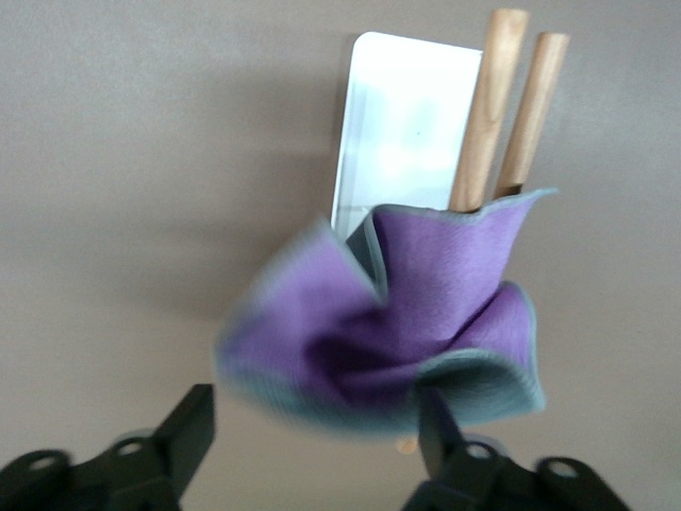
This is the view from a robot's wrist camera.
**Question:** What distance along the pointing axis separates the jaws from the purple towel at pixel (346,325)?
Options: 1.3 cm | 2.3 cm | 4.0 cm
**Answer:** 4.0 cm

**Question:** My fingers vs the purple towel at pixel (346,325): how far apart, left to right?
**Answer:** right by 1.1 cm

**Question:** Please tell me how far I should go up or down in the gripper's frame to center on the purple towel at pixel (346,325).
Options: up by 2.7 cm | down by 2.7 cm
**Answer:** up by 2.7 cm

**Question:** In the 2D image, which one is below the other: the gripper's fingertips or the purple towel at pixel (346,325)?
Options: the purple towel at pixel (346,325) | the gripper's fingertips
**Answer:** the gripper's fingertips

